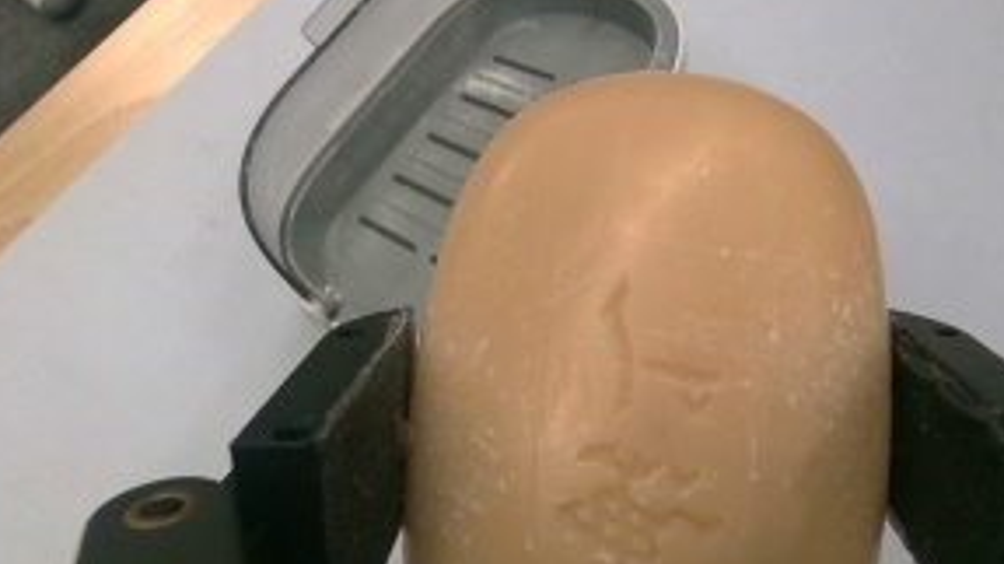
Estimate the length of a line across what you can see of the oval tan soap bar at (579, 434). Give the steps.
True span ~ 5.7 cm
Edge pixels: (414, 428), (886, 446)
Span in pixels = sqrt((886 - 414)**2 + (446 - 428)**2) = 472 px
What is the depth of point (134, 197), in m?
0.265
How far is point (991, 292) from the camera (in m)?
0.230
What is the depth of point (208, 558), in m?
0.067
